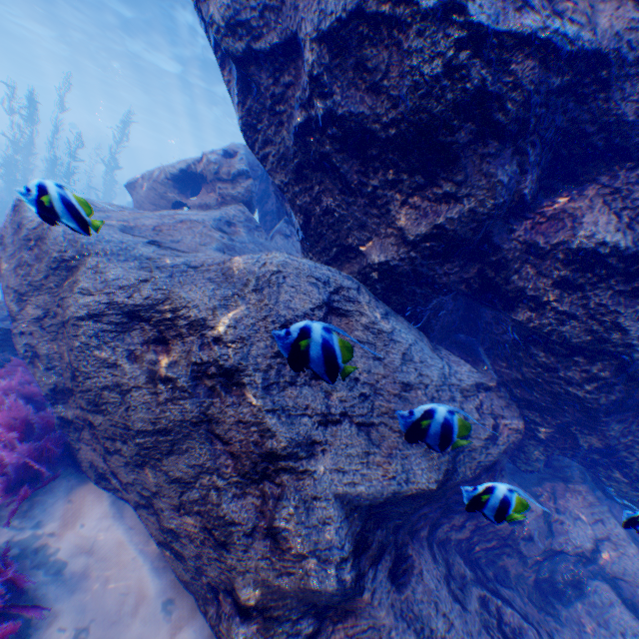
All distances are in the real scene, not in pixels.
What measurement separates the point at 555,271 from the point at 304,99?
3046mm

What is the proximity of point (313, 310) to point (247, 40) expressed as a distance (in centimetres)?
276

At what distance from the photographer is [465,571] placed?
426cm

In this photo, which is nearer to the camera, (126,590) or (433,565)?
(126,590)

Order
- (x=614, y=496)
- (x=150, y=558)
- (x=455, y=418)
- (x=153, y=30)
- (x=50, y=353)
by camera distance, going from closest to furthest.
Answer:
(x=455, y=418), (x=150, y=558), (x=50, y=353), (x=614, y=496), (x=153, y=30)

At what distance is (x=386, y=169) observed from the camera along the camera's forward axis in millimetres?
3248

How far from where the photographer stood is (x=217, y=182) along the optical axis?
615 cm

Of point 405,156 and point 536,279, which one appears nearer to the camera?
point 405,156

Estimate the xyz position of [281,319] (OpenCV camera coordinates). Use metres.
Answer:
(-0.39, -0.01, 3.22)

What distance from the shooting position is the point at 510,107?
8.79 ft

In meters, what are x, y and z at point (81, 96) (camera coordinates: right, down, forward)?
(-32.14, -30.12, 43.12)

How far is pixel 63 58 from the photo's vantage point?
97.8ft

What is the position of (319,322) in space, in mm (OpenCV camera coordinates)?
(4, 26, 2416)

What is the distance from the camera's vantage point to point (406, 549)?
367 centimetres

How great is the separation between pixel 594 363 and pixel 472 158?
2.53 meters

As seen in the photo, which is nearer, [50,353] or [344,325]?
[344,325]

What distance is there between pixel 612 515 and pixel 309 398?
600 cm

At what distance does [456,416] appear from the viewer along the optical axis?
266 cm

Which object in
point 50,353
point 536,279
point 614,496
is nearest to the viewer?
point 536,279

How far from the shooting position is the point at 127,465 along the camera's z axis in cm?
364

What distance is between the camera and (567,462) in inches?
211

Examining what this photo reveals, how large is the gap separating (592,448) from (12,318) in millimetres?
7876

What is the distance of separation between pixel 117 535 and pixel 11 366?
3449 millimetres
